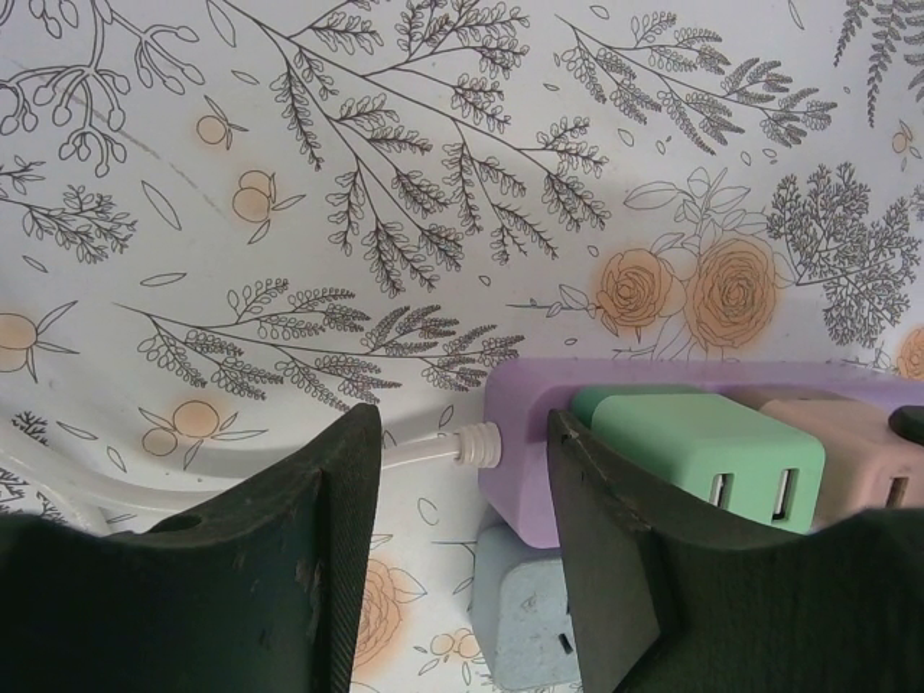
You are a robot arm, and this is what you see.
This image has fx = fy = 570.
If you cut the photo vertically between the green plug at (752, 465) and the purple socket strip, would the purple socket strip be on the left-hand piece? Answer: yes
Compared with the left side of the image, does the right side show less or more of the green plug? Answer: more
